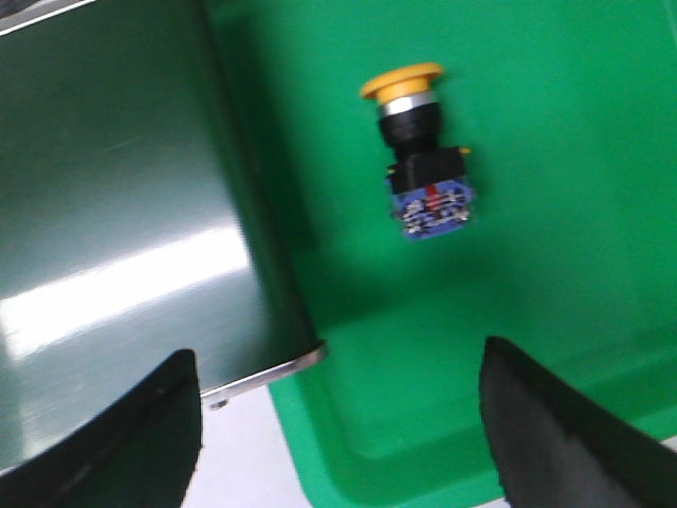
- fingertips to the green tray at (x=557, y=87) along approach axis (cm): 17.2
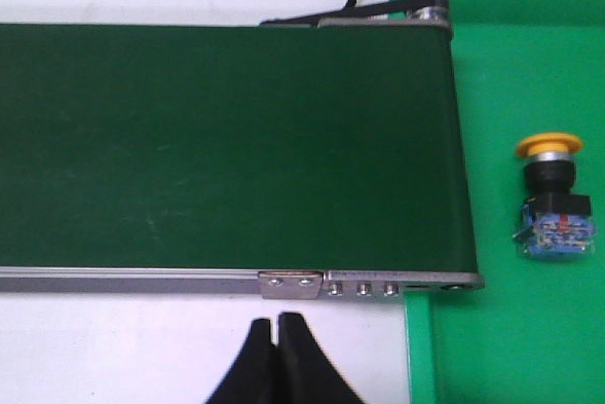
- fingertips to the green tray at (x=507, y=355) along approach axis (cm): 15.8
